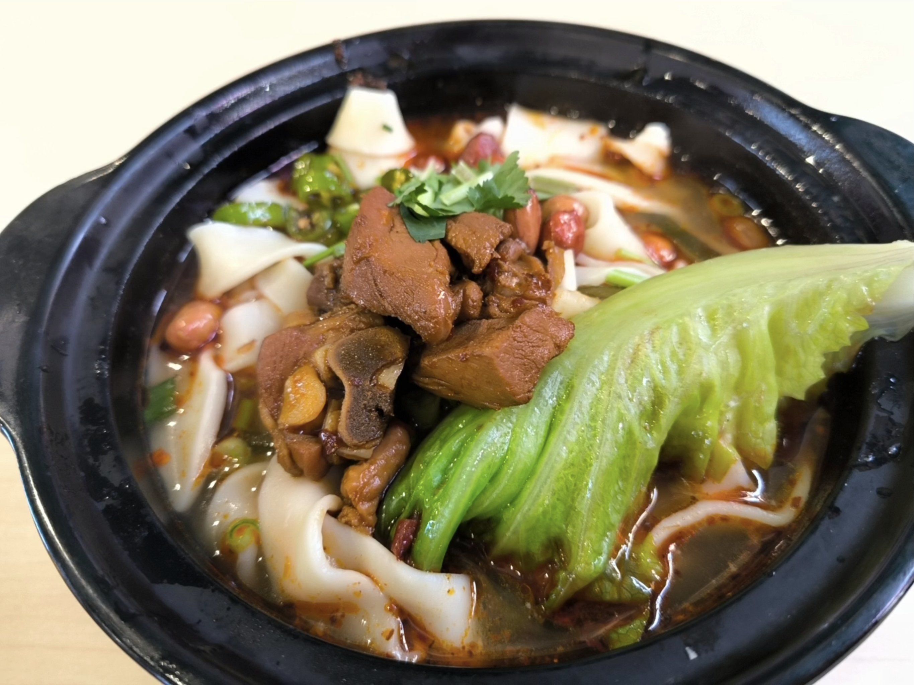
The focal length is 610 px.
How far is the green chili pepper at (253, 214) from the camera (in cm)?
19.6
